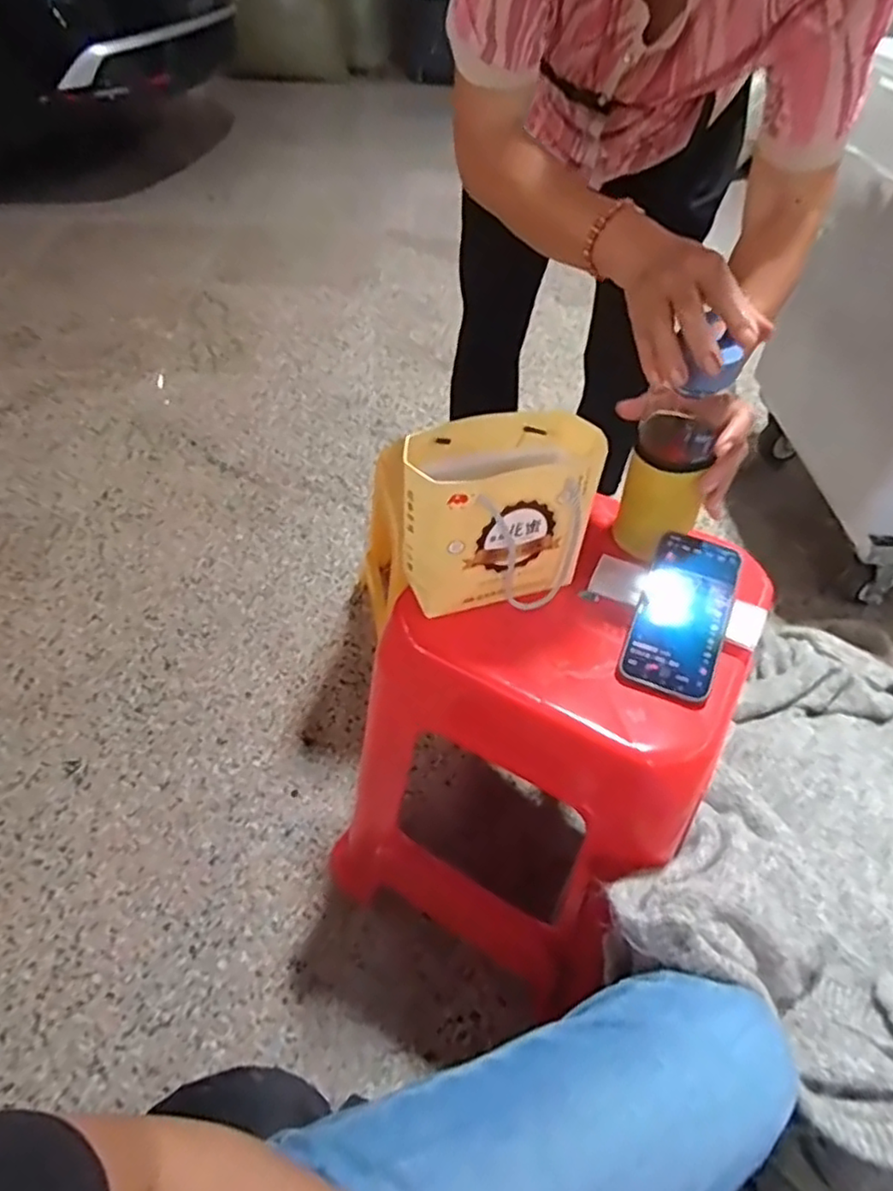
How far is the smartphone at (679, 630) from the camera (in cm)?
60.2
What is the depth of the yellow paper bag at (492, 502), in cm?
60.2
